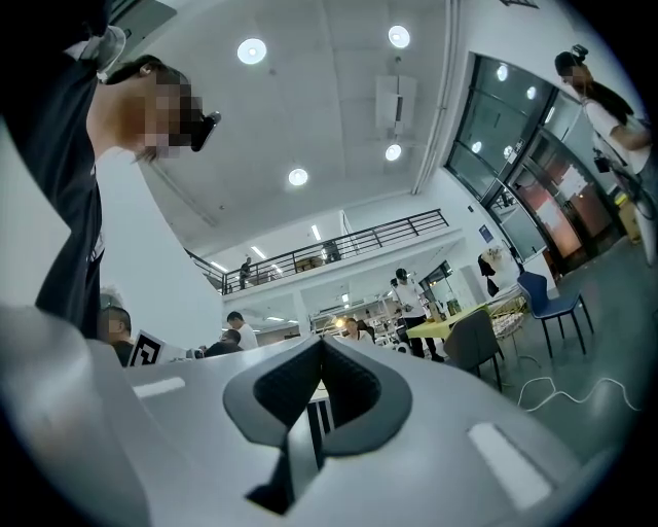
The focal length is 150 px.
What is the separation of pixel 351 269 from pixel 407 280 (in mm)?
1755

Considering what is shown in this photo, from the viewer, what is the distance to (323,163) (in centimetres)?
471.5

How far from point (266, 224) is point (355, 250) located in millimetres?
3245

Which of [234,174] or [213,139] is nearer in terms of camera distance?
[213,139]

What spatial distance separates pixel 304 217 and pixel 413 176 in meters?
4.40

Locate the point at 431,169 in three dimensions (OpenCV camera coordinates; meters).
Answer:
(3.531, -2.974, 4.116)

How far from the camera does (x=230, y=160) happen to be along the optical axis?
3.81m

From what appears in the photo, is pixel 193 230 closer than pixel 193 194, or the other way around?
pixel 193 194

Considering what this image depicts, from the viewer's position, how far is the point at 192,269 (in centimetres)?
192.1

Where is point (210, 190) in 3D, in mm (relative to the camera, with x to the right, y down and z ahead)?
(-3906, -2337, 4356)

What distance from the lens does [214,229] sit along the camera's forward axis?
18.569 feet

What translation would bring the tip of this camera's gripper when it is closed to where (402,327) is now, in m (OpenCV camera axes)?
(1.870, 1.586, 3.200)

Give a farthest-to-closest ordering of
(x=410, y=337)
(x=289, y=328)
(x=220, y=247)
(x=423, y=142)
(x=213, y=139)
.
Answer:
(x=289, y=328) > (x=220, y=247) > (x=423, y=142) > (x=213, y=139) > (x=410, y=337)

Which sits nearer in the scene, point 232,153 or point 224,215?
point 232,153

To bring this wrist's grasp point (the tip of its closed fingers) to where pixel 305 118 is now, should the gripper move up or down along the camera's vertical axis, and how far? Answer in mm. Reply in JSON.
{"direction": "up", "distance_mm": 3937}

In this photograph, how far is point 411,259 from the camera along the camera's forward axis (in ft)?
14.47

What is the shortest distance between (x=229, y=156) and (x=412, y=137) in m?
5.65

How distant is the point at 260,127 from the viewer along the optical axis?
3.32 m

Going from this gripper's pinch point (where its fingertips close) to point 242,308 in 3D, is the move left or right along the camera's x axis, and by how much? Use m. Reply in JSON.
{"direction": "left", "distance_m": 2.386}

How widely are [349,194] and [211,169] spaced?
4687mm

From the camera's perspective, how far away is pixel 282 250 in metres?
7.64

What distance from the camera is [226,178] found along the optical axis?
4242 mm

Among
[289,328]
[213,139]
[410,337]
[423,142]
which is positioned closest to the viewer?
[410,337]

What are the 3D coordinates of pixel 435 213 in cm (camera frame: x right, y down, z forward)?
(384.0, -158.2, 459.7)

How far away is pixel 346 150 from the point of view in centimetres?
442.8

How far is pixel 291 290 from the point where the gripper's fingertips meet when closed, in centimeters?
414.2

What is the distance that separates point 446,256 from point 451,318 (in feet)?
15.32
